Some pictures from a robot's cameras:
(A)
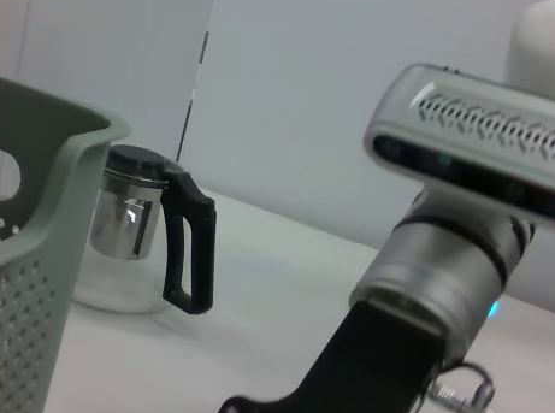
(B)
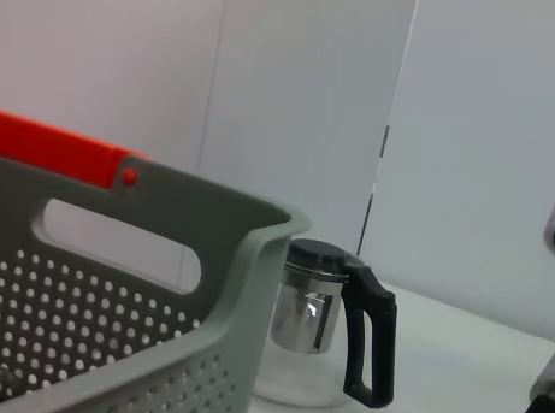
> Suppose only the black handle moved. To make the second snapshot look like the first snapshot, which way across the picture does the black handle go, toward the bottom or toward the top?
toward the top
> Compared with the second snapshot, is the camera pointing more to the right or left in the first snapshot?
right
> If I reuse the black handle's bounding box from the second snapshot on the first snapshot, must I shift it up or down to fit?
up
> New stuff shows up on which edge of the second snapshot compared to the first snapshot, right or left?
left
